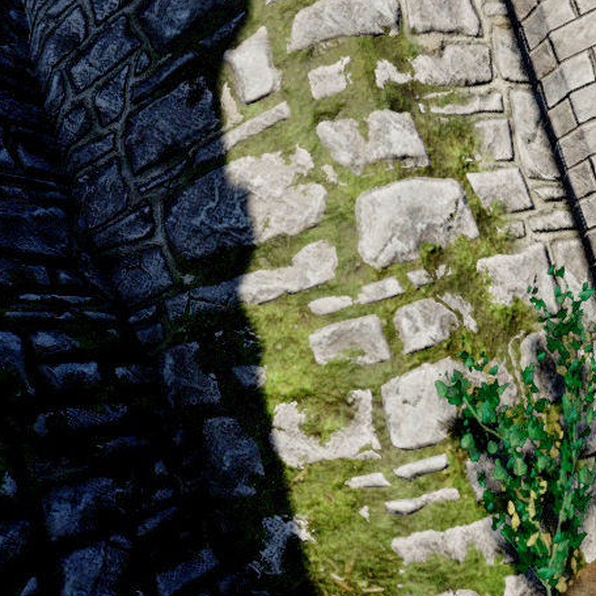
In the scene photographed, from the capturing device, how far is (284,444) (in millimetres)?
3074

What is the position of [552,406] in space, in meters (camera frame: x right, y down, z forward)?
(1.84, 0.80, 3.02)

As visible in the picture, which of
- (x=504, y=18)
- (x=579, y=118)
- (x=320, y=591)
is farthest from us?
(x=504, y=18)

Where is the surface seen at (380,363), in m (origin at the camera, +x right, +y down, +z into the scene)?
(0.56, 0.46, 2.84)

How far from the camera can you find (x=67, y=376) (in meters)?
2.98

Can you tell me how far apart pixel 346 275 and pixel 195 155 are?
5.39ft

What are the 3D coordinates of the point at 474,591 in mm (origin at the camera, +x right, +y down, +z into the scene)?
(1152, 1916, 2572)

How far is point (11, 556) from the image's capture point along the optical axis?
2.11m

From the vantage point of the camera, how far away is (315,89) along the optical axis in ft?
10.4

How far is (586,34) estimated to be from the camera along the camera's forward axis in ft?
10.7

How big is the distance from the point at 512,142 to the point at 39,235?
3.98 meters

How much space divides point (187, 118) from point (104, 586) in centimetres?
344

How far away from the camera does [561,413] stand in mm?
3028

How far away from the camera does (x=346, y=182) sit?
3.06m

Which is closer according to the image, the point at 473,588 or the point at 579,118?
the point at 473,588

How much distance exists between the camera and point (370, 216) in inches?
119

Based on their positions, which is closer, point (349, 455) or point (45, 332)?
point (349, 455)

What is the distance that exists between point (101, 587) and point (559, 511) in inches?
110

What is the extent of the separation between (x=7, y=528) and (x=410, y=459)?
2445 mm

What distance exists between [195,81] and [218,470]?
10.4 ft

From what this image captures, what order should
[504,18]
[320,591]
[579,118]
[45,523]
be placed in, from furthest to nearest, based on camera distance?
[504,18]
[579,118]
[320,591]
[45,523]

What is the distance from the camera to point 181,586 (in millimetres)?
2748
